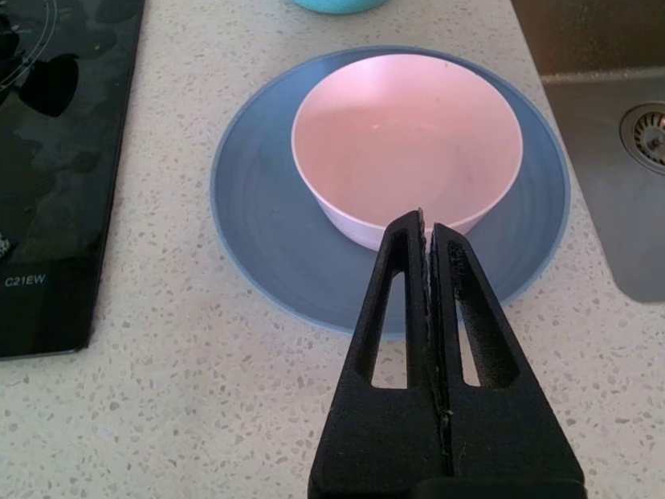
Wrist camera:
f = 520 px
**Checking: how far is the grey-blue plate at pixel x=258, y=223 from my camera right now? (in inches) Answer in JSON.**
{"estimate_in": 11.5}

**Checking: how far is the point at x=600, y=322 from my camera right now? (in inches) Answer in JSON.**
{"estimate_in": 10.6}

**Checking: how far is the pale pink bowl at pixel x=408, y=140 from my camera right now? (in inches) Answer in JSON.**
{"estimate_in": 12.5}

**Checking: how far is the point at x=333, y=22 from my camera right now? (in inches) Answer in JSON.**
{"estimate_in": 15.6}

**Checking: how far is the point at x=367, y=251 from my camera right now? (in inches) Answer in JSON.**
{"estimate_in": 11.4}

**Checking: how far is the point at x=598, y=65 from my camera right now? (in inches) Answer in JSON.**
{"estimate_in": 25.3}

